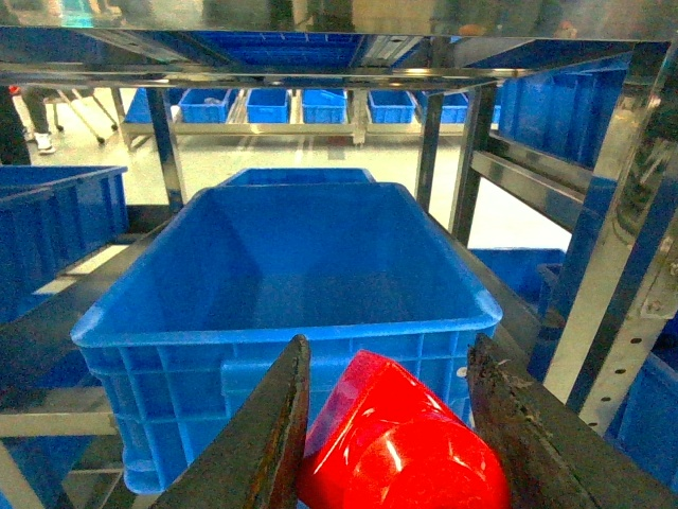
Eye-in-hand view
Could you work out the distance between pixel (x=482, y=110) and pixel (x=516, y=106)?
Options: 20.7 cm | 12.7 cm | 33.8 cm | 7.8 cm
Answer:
12.7 cm
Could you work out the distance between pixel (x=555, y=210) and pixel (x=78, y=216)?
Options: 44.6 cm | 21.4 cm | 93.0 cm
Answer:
93.0 cm
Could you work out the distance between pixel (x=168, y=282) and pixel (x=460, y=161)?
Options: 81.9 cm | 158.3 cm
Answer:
81.9 cm
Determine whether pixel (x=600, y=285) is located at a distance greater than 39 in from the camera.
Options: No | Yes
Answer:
No
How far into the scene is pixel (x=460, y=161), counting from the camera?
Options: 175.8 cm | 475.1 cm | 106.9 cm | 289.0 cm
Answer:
106.9 cm
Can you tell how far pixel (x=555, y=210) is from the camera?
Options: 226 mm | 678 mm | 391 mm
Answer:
678 mm
